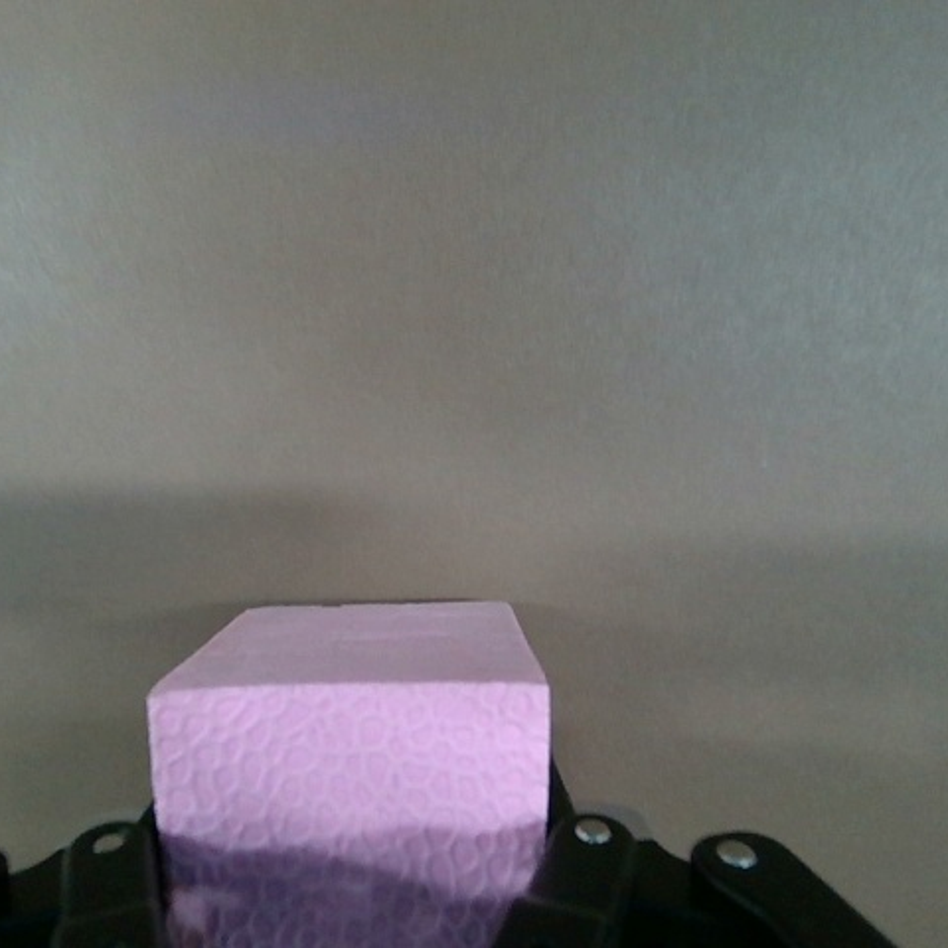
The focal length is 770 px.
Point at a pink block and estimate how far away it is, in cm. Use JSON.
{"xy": [350, 755], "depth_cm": 10.7}
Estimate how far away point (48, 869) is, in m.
0.11
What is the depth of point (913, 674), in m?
0.18
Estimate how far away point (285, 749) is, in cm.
10.7
